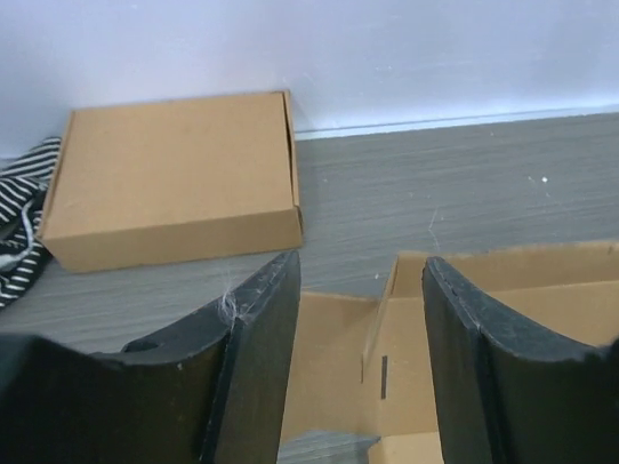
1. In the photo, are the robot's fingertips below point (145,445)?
no
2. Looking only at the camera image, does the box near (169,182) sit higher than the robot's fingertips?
yes
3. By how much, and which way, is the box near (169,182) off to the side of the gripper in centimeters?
left 21.0cm
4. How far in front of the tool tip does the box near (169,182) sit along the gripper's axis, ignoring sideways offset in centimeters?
24.6cm
